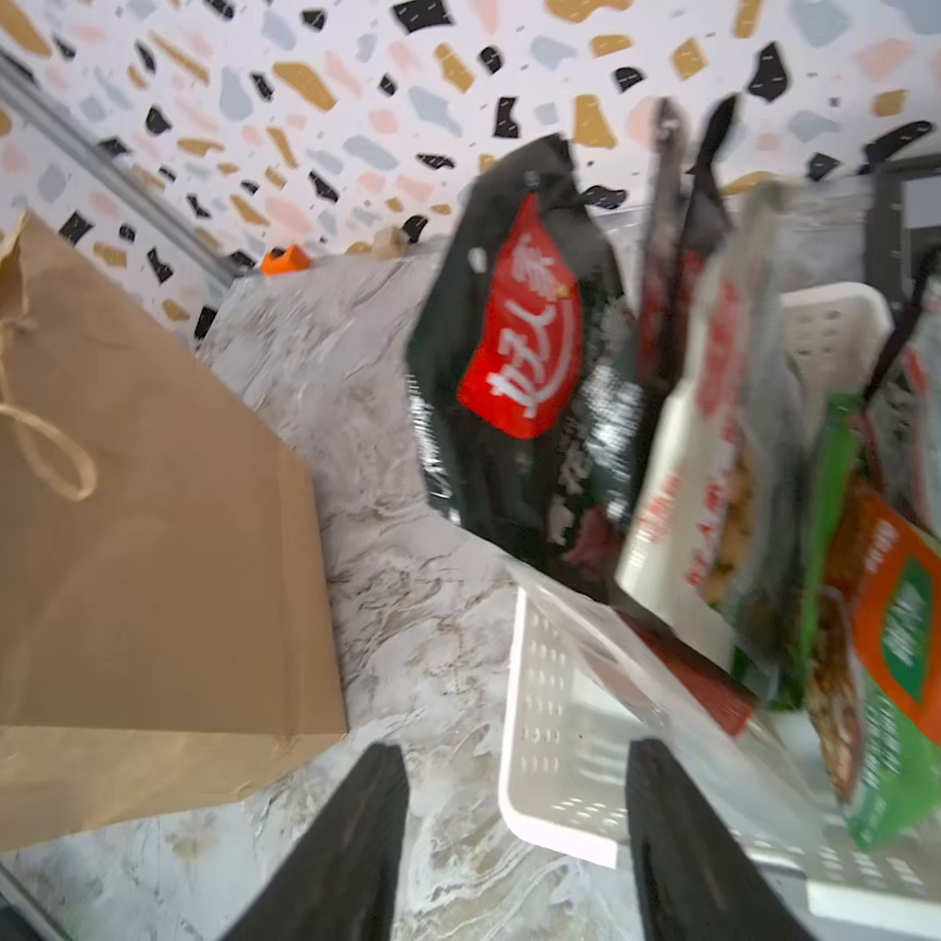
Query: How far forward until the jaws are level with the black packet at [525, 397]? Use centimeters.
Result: 14.4 cm
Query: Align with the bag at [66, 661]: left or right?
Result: Left
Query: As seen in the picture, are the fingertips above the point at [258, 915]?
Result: Yes
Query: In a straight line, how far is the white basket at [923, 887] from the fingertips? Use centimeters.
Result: 23.1 cm
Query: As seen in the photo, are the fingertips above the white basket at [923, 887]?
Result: Yes
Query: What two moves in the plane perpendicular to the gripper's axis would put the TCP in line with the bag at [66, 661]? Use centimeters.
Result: Left 22.2 cm, down 10.5 cm
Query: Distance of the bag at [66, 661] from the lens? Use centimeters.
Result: 25.7 cm
